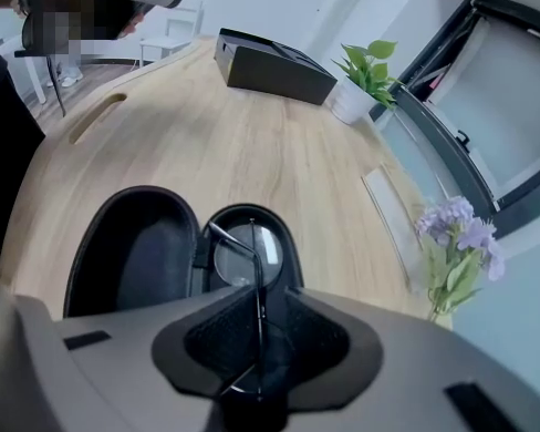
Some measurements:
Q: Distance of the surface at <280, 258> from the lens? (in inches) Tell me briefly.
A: Maybe 5.5 in.
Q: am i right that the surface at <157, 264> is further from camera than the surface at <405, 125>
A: No.
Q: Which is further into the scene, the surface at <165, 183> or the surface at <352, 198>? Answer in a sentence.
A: The surface at <352, 198> is more distant.
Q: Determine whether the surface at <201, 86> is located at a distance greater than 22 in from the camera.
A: No.
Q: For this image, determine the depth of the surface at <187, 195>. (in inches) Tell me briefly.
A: Approximately 6.1 in.
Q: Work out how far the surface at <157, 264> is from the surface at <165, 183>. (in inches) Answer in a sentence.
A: The distance is about 3.1 in.
